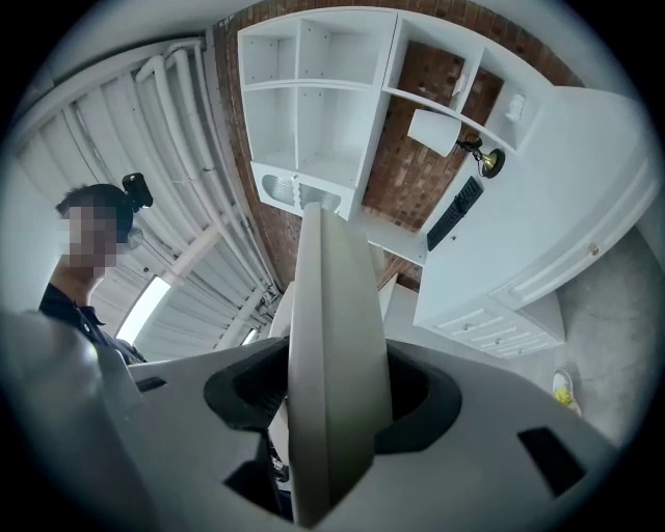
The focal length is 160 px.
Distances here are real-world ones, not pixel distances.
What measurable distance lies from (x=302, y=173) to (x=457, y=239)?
2.672ft

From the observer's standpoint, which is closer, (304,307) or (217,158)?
(304,307)

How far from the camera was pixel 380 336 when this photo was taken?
0.095 m

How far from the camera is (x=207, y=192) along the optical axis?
1120 mm

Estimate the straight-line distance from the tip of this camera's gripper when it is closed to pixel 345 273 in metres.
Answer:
0.048

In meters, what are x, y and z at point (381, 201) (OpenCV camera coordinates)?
(0.338, -0.424, 1.018)

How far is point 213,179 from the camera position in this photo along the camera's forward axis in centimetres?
111.8

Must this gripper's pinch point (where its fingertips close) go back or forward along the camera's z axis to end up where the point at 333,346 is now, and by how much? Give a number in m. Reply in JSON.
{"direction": "back", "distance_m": 0.022}

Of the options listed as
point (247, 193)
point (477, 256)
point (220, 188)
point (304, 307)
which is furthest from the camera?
point (247, 193)

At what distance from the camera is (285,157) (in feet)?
2.719

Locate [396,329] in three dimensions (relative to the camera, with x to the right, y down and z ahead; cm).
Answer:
(52.8, 56.1, 119.7)

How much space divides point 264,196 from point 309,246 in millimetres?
1088

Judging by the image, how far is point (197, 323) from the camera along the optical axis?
198.8 cm

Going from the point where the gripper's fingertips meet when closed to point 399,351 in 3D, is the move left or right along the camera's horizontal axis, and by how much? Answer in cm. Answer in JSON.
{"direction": "right", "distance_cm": 4.7}

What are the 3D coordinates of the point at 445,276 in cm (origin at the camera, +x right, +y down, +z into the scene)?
(50.0, 6.4, 61.1)

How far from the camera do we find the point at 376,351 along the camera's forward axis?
8.9 centimetres

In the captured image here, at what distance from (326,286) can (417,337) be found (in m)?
1.434

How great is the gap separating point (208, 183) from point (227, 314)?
2520 millimetres

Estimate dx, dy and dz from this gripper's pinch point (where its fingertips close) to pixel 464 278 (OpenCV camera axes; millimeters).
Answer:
(491, 7, 369)

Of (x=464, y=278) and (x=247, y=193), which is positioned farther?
(x=247, y=193)

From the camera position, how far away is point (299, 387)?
0.070 meters

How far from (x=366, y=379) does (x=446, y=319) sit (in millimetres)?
672

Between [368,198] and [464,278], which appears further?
[368,198]

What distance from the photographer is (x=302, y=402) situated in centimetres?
6.5

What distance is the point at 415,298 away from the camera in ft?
4.503

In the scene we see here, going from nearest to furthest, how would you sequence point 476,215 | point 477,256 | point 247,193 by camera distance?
point 477,256 < point 476,215 < point 247,193

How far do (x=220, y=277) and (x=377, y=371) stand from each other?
111.59 inches
